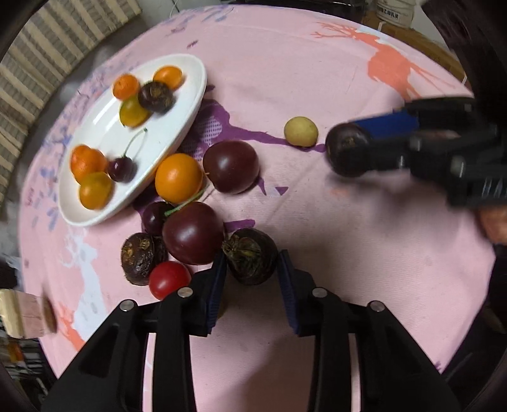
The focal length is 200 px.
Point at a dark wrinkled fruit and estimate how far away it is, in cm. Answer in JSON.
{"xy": [250, 251], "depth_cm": 10.6}
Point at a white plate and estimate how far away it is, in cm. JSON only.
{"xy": [101, 131], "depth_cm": 21.8}
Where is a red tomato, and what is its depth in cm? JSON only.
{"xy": [168, 276], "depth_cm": 11.4}
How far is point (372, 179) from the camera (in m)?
0.12
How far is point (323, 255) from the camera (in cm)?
11.9
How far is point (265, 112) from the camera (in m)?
0.17
